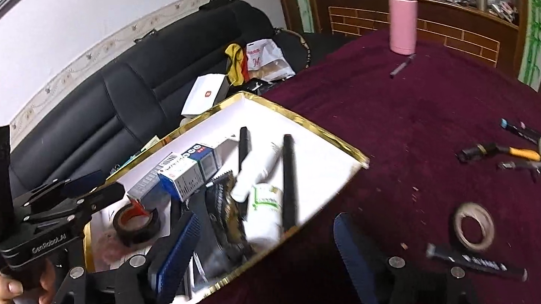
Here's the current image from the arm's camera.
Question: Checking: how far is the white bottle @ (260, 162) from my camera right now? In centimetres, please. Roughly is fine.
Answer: 26 cm or so.

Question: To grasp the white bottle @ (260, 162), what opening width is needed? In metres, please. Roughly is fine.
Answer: Close to 0.03 m.

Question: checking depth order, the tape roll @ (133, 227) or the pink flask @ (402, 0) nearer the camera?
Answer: Closer: the tape roll

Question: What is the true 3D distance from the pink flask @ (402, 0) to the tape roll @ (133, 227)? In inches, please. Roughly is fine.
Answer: Just about 25 in.

